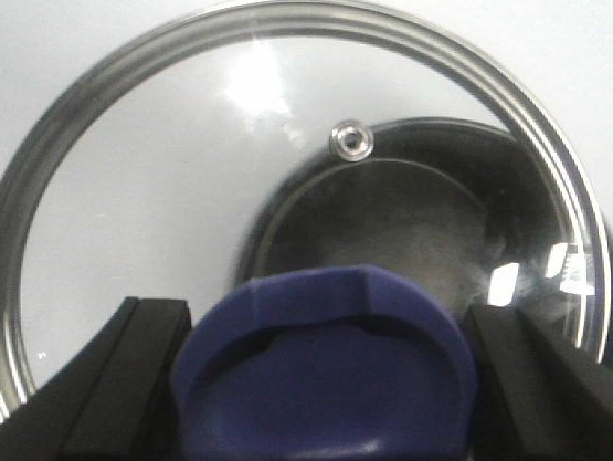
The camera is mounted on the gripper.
Measured from the camera, the spot at pixel <114, 389> is 0.084 m away.
Along the camera's viewing axis, the spot at pixel <309, 430> is 0.094 m out.
Seen from the camera, the spot at pixel <494, 205> lies at a depth of 0.265 m.
The Euclidean distance from the spot at pixel <114, 389> to the spot at pixel <475, 129> measures 0.222 m.
Measured from the camera, the spot at pixel <475, 129> is 0.261 m away.
The camera sees the spot at pixel <282, 399> at a depth of 0.095 m.
